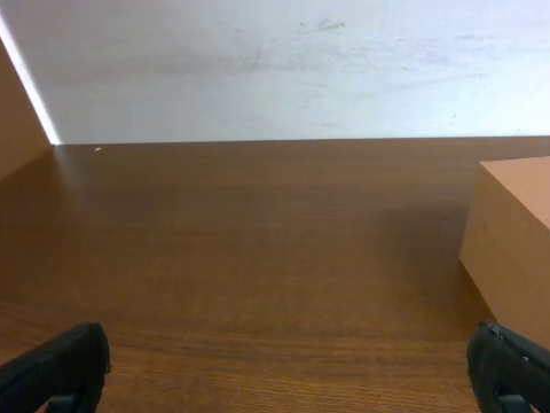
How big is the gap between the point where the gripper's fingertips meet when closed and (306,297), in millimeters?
235

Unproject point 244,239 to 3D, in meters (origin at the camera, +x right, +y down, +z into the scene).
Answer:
(-0.032, 0.036, 0.408)

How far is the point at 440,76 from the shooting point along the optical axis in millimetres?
533

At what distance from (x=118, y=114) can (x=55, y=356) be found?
26.42 inches

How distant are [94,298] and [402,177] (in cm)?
38.4

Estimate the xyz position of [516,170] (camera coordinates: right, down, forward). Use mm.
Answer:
(183, -27, 272)

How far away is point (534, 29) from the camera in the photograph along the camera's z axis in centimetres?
47.8

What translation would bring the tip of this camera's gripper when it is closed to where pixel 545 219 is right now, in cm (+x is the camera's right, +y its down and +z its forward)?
(16.2, -2.6, 12.3)

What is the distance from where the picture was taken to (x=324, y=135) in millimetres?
620

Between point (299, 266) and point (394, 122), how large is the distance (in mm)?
339

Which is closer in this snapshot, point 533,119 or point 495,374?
point 495,374

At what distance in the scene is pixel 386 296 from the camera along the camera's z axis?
315 mm

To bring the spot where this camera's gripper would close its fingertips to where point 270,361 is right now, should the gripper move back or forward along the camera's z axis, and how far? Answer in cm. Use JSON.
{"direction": "forward", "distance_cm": 17.9}

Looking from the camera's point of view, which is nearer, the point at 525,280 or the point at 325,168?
the point at 525,280

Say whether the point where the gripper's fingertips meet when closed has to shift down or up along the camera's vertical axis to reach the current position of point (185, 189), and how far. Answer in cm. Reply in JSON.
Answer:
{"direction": "up", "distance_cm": 5.7}

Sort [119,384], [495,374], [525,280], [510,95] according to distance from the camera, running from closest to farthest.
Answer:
[495,374], [525,280], [119,384], [510,95]

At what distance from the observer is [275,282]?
1.131 ft

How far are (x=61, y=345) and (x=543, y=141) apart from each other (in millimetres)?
642

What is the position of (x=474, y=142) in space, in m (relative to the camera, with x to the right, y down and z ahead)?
(0.304, -0.097, 0.550)

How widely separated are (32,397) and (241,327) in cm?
24.2

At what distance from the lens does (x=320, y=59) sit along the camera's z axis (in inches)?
21.85

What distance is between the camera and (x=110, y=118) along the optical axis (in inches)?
26.90

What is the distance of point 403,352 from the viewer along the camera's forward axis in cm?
26.6

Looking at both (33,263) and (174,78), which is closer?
(33,263)

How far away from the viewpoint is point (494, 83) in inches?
20.58

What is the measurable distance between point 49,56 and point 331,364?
671 millimetres

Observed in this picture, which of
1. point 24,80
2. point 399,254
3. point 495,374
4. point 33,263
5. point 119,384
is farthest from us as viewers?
point 24,80
